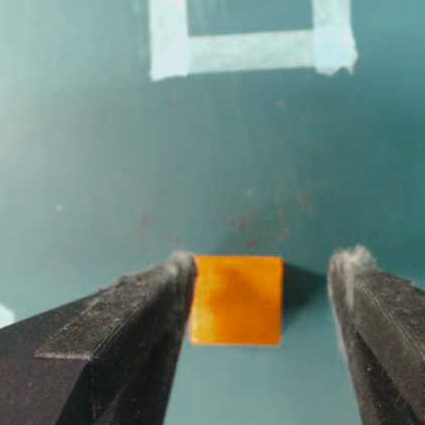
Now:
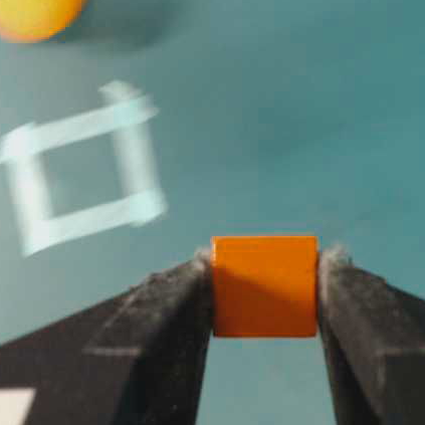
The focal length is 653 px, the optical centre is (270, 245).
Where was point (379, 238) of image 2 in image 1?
out of view
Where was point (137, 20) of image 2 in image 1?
out of view
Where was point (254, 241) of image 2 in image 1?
moved
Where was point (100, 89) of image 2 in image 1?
out of view
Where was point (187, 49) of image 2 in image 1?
out of view
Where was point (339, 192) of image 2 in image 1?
out of view
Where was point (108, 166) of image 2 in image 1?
out of view
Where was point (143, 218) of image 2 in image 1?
[333, 62]
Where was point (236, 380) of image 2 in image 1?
hidden
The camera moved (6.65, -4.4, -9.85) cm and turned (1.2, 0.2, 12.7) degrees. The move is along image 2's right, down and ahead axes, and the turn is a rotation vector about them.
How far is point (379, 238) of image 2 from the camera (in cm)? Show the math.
Match in image 1: out of view, so can't triangulate
Depth by eye ≈ 30.2 cm
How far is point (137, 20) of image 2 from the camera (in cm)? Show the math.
Match in image 1: out of view, so can't triangulate
Depth by eye ≈ 31.5 cm
